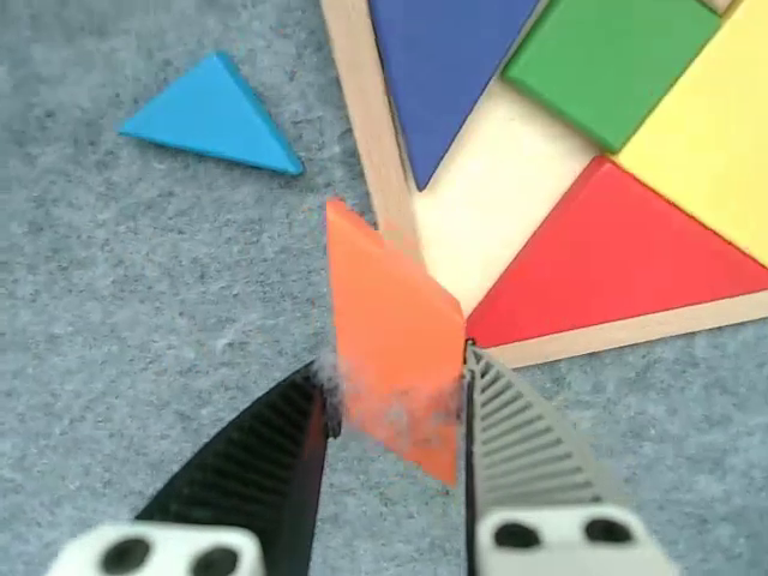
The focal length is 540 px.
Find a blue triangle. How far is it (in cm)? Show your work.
Pixel: (216, 121)
Opposite edges: (209, 157), (231, 60)
Apparent size = √((231 - 209)² + (157 - 60)²) = 99 px
True size ≈ 2.4 cm
Depth = focal length × true size / apparent size = 540 × 2.4 / 99 = 13.1 cm
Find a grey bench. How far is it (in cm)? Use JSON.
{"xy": [121, 300], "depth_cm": 17.0}
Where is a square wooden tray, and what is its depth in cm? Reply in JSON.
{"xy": [366, 133], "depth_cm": 13.6}
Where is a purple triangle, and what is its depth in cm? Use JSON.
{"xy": [445, 60], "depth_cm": 12.8}
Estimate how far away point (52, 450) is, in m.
0.199
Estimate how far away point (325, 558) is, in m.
0.224
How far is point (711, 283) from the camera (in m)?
0.154
